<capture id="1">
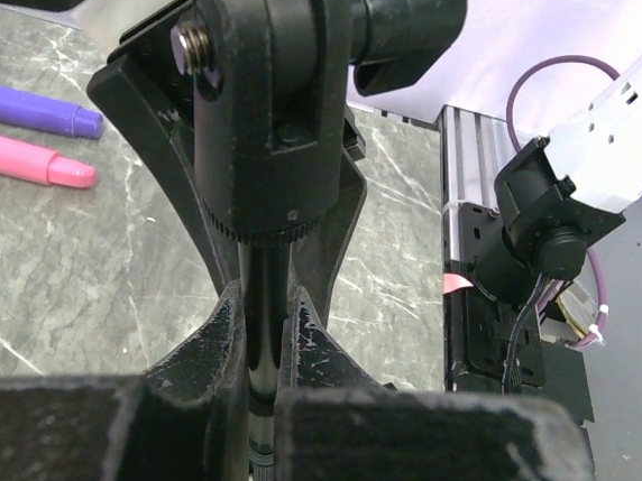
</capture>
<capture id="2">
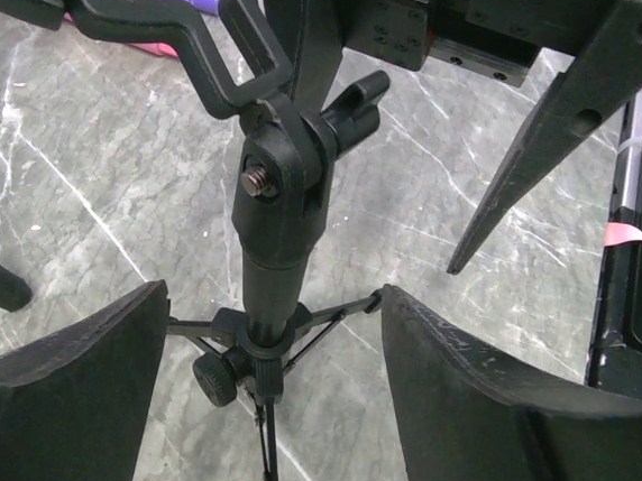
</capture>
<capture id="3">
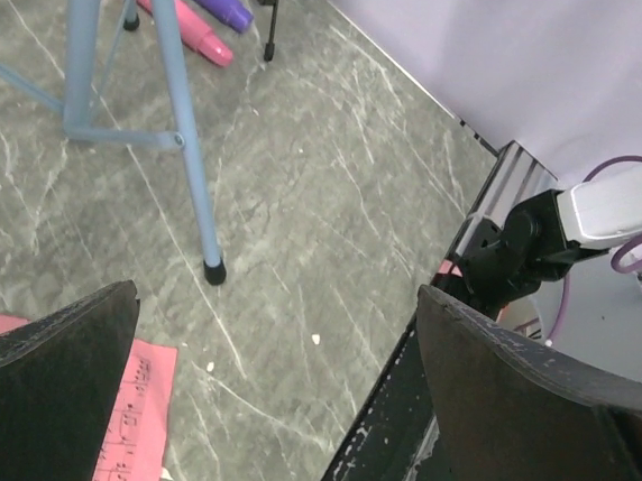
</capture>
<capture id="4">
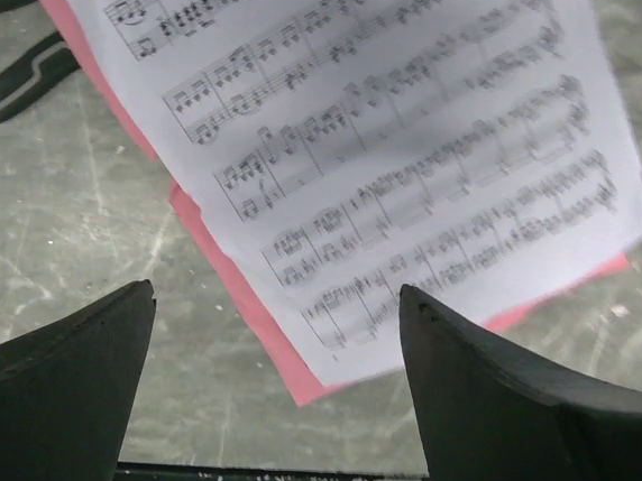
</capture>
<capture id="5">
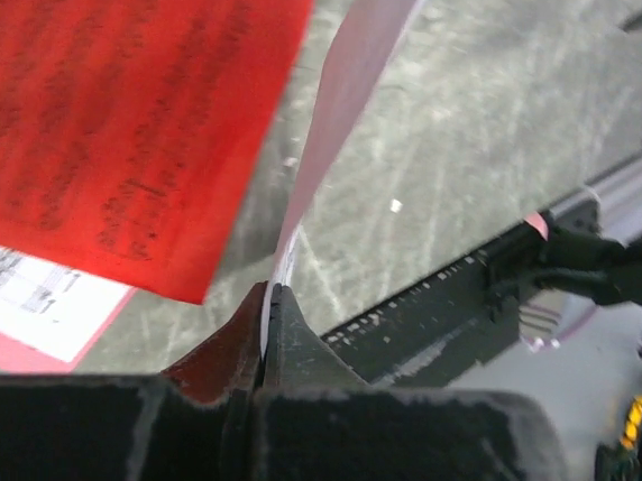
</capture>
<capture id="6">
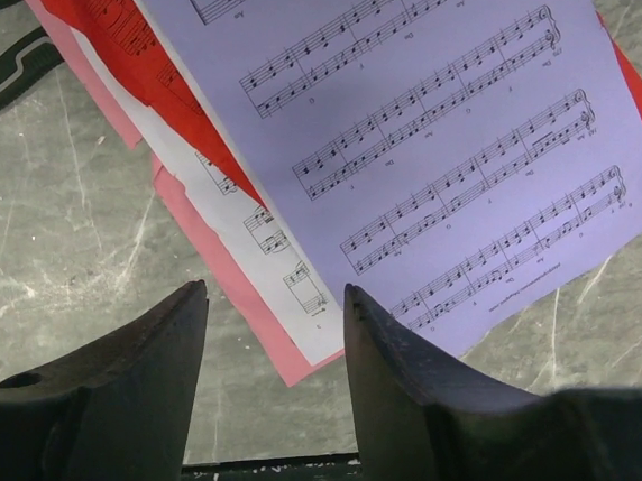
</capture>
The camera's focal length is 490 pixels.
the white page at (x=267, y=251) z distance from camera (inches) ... 11
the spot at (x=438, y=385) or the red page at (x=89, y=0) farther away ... red page at (x=89, y=0)
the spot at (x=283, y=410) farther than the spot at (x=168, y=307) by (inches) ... 8
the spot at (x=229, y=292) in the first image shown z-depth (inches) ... 5
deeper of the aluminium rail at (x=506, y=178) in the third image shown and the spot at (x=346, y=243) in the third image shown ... aluminium rail at (x=506, y=178) in the third image shown
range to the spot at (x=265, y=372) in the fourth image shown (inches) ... 11
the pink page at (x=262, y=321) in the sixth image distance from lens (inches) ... 11
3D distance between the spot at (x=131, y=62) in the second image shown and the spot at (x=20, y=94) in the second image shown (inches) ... 4
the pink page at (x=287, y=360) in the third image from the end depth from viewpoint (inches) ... 11
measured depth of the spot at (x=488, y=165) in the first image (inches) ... 24
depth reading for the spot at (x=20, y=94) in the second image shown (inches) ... 14
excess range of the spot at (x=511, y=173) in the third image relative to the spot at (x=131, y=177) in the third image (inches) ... 11
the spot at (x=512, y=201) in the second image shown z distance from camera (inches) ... 7
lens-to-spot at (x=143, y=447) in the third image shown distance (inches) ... 14
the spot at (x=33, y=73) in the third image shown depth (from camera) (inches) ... 17
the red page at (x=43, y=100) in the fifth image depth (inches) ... 9
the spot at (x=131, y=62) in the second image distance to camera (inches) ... 15
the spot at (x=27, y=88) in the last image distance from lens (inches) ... 9
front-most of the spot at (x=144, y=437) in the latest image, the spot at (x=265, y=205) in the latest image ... spot at (x=144, y=437) in the latest image
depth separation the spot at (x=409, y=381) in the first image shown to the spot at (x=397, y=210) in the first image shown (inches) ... 5
